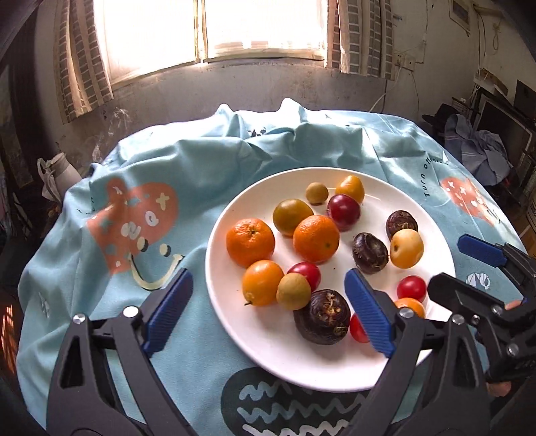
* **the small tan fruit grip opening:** 0.025 meters
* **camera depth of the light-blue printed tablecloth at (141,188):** 0.209 meters
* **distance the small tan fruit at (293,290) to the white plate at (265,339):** 0.046 meters
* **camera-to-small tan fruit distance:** 0.135 meters
